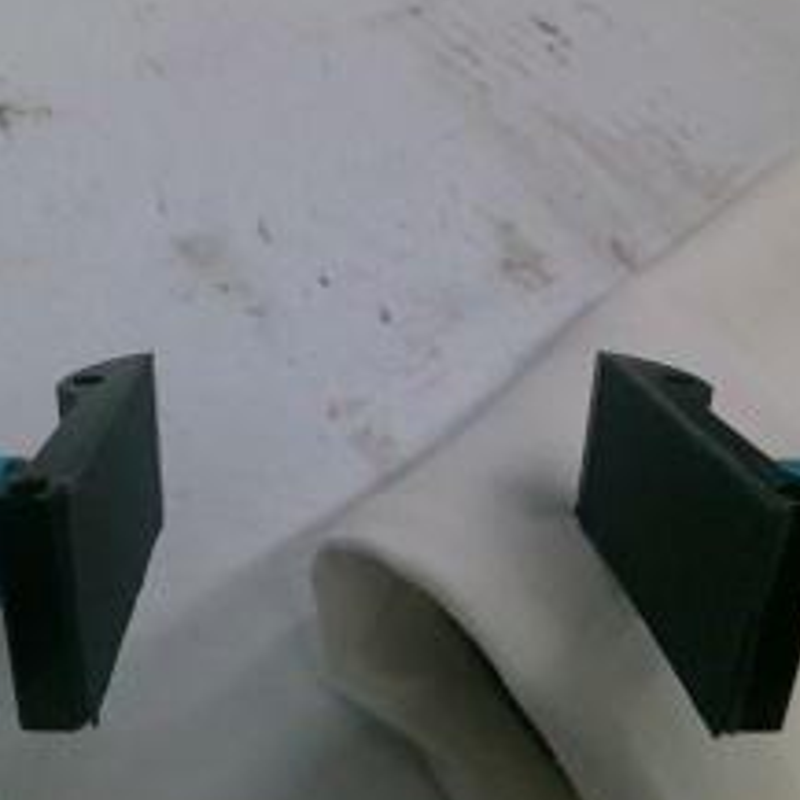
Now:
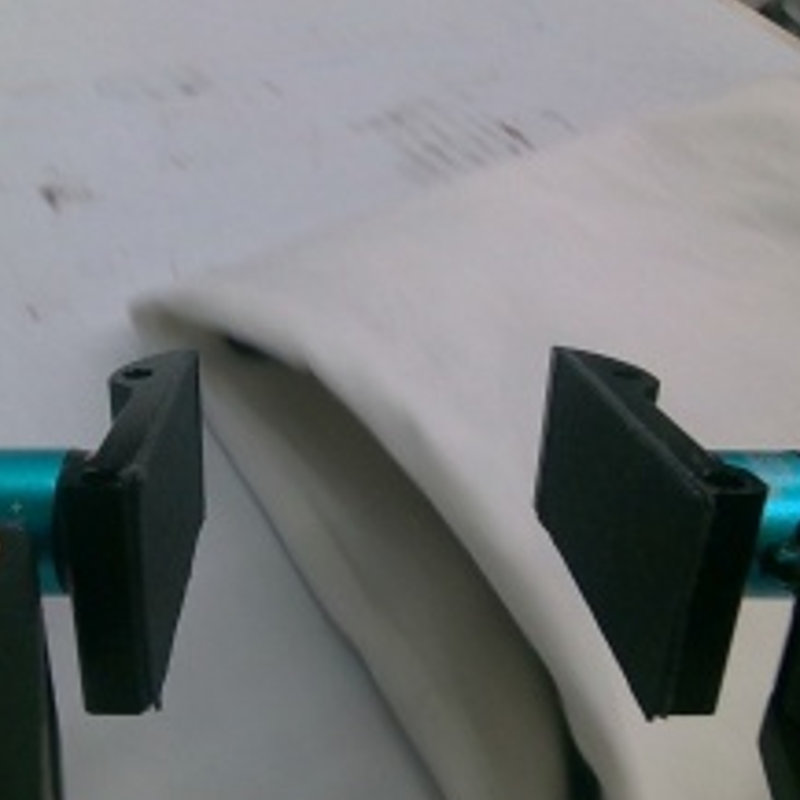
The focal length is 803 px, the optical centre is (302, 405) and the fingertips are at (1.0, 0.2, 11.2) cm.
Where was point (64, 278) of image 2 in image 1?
[21, 223]
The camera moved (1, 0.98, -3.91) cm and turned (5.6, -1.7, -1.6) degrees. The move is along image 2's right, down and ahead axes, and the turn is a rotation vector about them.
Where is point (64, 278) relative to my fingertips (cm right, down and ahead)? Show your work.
Match in image 1: (21, 223)
Lens distortion: small
Corrected for the turn = (21, 223) rotated by (-5.6, 1.7, 1.6) degrees = (56, 298)
Parallax in y = 298 − 278 = 20 px
Pixels from centre = 298 − 405 = -107 px
Depth = (focal length × move down − pixels from centre × move ahead) ÷ parallax = (803 × 0.98 − (-107) × (-3.91)) ÷ 20 = (786.94 − 418.37) ÷ 20 = 368.57 ÷ 20 = 18.4 cm
Right of the camera = (x − centre x) × depth ÷ focal length = (64 − 302) × 18.4 ÷ 803 = -5.5 cm
Down from the camera = (y − centre y) × depth ÷ focal length = (278 − 405) × 18.4 ÷ 803 = -2.9 cm
From the fingertips = (right, down, depth) − fingertips = (-5.5, -2.9, 18.4) − (1.0, 0.2, 11.2) = (-6.5, -3.1, 7.2) cm
Is that point where the fingertips would close? no
